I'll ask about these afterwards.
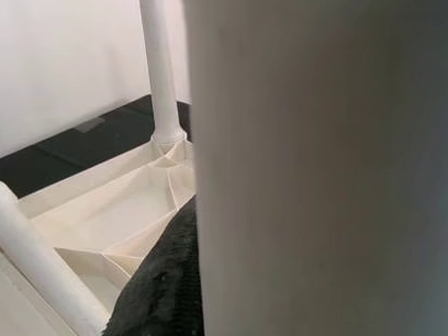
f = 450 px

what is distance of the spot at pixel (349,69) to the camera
approx. 4.6 cm
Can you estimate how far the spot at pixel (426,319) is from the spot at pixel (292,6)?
approx. 4.5 cm
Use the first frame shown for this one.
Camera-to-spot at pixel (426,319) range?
approx. 5.9 cm
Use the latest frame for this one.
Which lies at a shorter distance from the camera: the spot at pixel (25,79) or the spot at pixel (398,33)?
the spot at pixel (398,33)
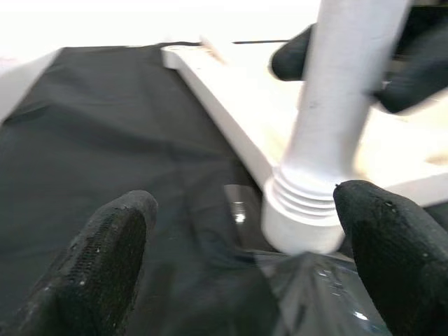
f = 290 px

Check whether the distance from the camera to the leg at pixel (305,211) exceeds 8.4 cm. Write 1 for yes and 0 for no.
1
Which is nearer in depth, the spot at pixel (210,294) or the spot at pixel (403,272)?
the spot at pixel (403,272)
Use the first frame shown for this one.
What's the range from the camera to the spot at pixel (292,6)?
approx. 4.5 cm
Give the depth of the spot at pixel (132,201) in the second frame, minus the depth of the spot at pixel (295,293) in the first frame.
2.6 cm
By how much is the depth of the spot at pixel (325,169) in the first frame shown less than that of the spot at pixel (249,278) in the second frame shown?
14.1 cm
